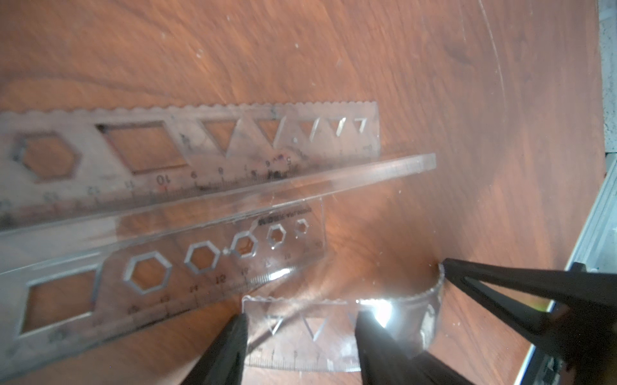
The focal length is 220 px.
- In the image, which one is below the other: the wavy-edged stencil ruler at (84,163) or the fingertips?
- the fingertips
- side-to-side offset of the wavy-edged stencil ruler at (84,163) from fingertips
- 7.1 cm left
